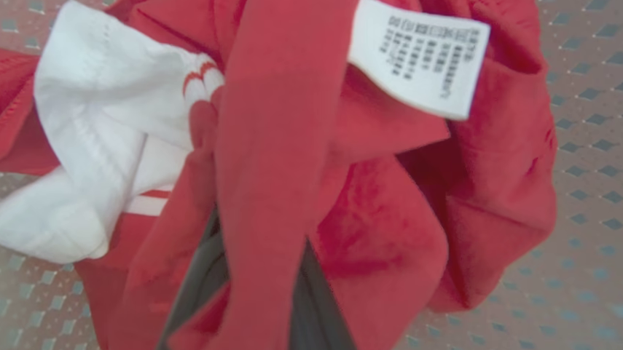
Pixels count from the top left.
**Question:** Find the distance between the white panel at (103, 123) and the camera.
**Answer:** Approx. 12.2 cm.

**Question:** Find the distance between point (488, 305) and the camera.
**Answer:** Approx. 19.5 cm.

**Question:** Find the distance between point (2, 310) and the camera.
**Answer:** Approx. 11.8 cm.

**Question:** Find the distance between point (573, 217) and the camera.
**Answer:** Approx. 19.3 cm.

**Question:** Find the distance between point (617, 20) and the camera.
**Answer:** Approx. 15.2 cm.

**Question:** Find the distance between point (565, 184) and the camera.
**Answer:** Approx. 19.7 cm.

